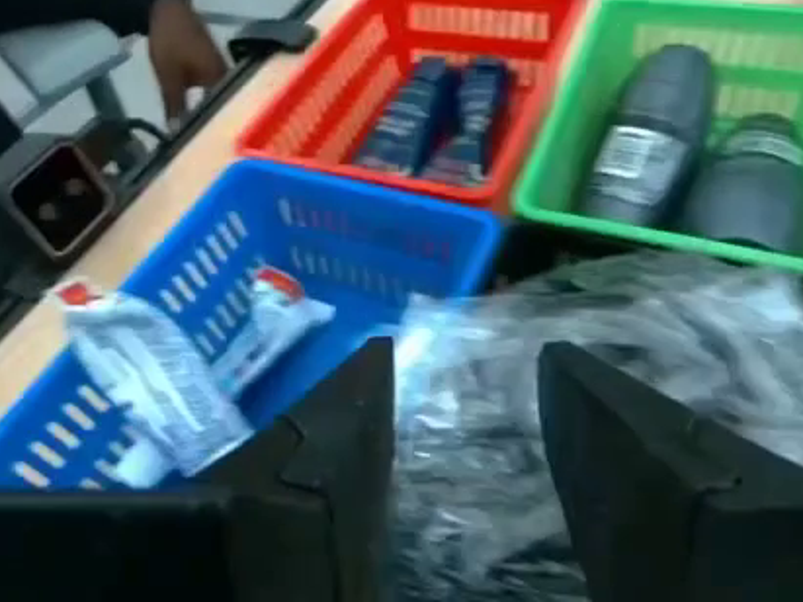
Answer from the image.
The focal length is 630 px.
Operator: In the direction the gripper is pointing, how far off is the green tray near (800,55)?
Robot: About 0.193 m, forward only.
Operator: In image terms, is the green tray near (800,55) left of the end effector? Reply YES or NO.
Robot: NO
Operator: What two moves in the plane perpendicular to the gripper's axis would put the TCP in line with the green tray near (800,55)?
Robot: You'd move 0.164 m right and 0.040 m up.
